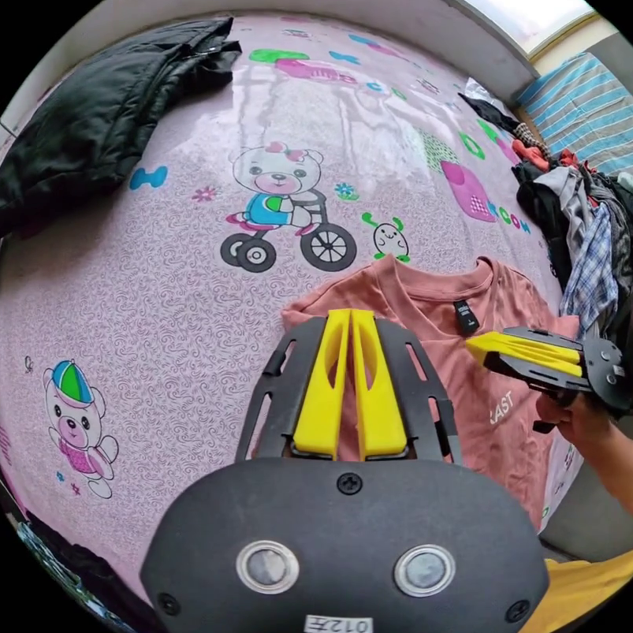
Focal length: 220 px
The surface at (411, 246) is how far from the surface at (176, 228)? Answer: Approximately 32.4 cm.
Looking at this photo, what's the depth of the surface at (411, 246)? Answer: I'd say 30.0 cm.
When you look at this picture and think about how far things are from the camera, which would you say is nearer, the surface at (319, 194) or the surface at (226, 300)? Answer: The nearer one is the surface at (226, 300).
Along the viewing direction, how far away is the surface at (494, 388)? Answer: I'd estimate 27.7 cm.
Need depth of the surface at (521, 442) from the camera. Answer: That's 28.8 cm.
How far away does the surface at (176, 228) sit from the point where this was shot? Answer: Close to 23.6 cm.
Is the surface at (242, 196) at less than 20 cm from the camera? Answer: no
